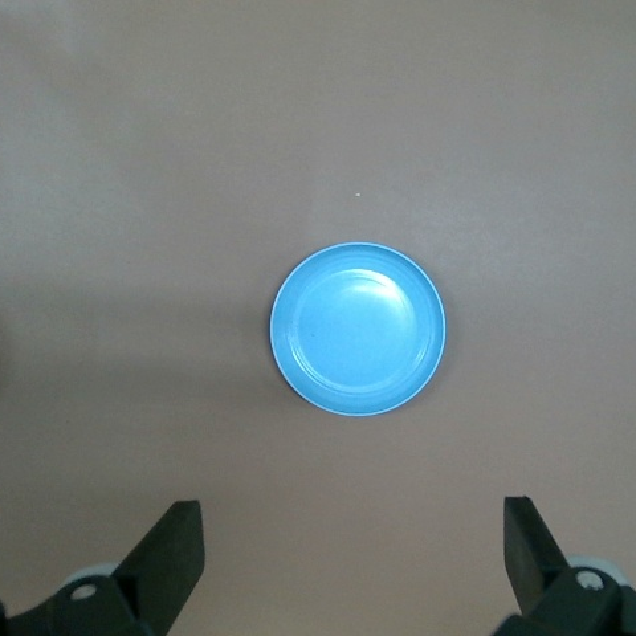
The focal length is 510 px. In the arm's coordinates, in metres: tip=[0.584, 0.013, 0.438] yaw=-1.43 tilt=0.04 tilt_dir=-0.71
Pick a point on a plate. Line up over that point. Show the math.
Plate: at (359, 318)
Spot straight below the gripper: (363, 338)
Error right in the picture ≈ -0.004 m
Error up in the picture ≈ 0.023 m
Picture right, in the arm's axes = (cos(yaw), sin(yaw)) = (cos(-1.43), sin(-1.43)) = (0.140, -0.990)
Picture up, in the arm's axes = (-sin(yaw), cos(yaw)) = (0.990, 0.140)
Move = error right × picture right + error up × picture up = -0.004 × (0.140, -0.990) + 0.023 × (0.990, 0.140) = (0.022, 0.007) m
Target = tip + move = (0.584, 0.013) + (0.022, 0.007) = (0.606, 0.020) m
Length of the move = √(0.022² + 0.007²) = 0.023 m
Lined up before moving (within 0.02 m)? 0.023 ≥ 0.02, so no
